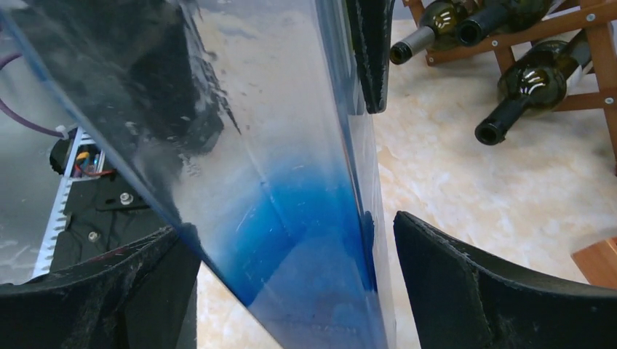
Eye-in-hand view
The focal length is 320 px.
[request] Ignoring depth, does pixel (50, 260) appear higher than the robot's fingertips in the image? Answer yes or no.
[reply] No
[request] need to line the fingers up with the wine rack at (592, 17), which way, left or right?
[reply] Right
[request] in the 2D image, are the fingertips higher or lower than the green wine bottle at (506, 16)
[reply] Lower
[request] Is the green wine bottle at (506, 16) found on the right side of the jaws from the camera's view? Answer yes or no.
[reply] Yes
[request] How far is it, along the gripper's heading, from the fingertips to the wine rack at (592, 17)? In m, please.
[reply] 0.278 metres
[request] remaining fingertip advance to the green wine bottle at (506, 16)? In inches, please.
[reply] 10.9 inches
